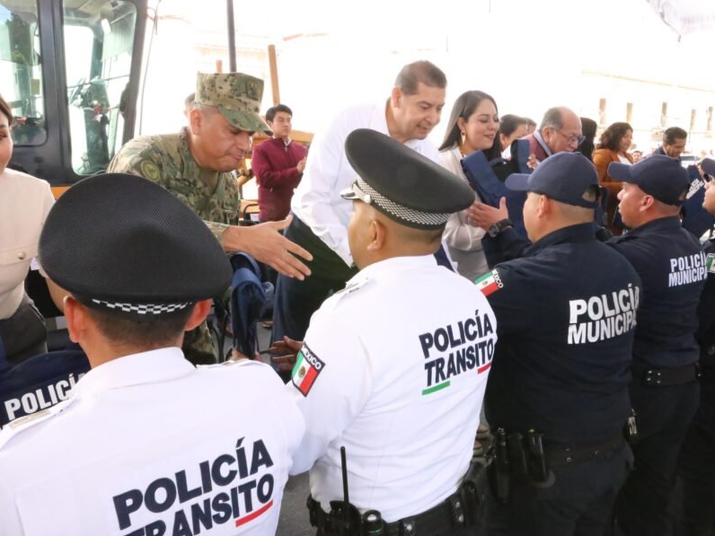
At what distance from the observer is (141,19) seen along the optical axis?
16.3 feet

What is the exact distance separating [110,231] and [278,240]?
106 cm

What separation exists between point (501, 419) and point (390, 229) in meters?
1.00

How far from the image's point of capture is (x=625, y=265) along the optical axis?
2.18m

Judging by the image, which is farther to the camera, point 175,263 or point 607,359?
point 607,359

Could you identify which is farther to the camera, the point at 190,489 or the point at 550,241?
the point at 550,241

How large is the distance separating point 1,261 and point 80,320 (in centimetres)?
124

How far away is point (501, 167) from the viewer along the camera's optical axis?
364 cm

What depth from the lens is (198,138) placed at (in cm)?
238

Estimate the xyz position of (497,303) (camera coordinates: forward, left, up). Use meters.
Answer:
(1.99, -0.45, -0.11)

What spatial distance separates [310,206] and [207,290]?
5.70 ft

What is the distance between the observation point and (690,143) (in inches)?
1351

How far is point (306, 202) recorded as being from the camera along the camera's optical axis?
2752 millimetres

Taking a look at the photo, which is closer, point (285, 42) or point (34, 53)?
point (34, 53)

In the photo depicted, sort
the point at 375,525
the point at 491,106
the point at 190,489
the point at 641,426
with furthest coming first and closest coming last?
the point at 491,106 → the point at 641,426 → the point at 375,525 → the point at 190,489

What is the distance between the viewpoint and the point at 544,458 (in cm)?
208

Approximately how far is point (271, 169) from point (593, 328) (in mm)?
4487

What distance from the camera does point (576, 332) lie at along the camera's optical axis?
6.66 ft

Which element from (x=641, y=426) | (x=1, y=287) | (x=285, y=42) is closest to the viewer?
(x=1, y=287)

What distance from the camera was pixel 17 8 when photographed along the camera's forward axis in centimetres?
452

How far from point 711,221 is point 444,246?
3118mm

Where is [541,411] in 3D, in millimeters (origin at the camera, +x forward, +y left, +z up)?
(2096, -623, -488)

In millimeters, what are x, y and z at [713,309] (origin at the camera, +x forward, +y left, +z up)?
(3008, -1719, -200)
